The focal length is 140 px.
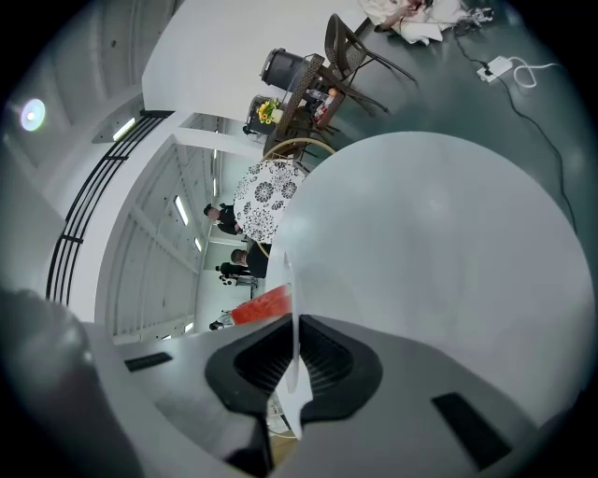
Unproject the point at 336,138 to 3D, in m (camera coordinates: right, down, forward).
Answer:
(0.393, -1.107, 1.251)

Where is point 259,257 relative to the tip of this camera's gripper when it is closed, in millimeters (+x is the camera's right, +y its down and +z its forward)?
(-408, 81, 1334)

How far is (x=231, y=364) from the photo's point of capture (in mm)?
48

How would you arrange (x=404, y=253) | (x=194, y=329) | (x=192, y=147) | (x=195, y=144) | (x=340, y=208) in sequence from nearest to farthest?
1. (x=404, y=253)
2. (x=340, y=208)
3. (x=195, y=144)
4. (x=192, y=147)
5. (x=194, y=329)

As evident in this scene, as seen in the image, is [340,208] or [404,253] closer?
[404,253]

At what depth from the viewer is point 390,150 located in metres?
0.09

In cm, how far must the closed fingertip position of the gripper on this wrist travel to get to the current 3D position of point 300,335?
2.1

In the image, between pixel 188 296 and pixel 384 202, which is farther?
pixel 188 296

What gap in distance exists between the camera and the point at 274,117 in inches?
31.38

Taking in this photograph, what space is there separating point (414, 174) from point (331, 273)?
0.12m

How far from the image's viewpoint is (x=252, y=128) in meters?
1.90

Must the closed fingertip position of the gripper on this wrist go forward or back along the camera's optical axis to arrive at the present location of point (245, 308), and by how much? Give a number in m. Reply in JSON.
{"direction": "forward", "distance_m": 0.028}

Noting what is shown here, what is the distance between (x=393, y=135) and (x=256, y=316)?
0.681 ft

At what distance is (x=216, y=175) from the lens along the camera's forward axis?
4.48 metres

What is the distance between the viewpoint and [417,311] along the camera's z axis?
7.2cm

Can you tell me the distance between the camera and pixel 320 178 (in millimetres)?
183

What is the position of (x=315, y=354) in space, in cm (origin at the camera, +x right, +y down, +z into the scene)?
(1.1, 7.4, 8.1)

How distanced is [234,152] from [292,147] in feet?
5.60

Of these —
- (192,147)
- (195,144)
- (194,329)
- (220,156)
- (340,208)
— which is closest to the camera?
(340,208)

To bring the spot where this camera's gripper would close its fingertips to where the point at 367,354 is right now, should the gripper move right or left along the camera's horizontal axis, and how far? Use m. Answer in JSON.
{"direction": "right", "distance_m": 0.040}

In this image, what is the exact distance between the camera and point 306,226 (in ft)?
0.69

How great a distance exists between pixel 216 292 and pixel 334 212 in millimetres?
4989

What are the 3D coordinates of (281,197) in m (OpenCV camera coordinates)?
(-0.082, -0.221, 0.642)

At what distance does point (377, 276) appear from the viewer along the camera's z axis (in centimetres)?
10.3

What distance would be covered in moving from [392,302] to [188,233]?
4989 mm

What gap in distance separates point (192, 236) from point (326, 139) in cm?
480.1

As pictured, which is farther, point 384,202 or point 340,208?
point 340,208
